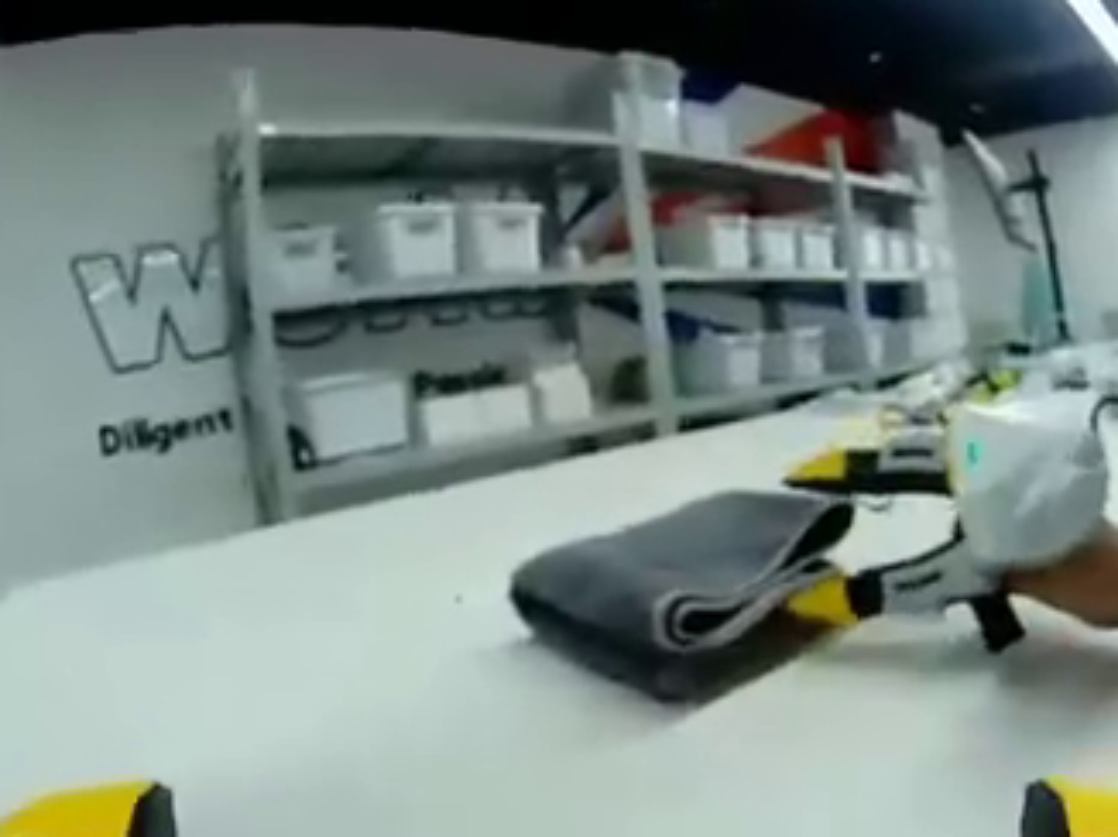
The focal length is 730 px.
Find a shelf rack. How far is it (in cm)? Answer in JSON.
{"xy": [619, 162], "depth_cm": 299.6}
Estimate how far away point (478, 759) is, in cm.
33.5
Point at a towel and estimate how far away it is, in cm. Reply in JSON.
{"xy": [663, 602], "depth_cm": 36.4}
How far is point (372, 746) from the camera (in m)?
0.357
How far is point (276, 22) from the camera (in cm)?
248.4
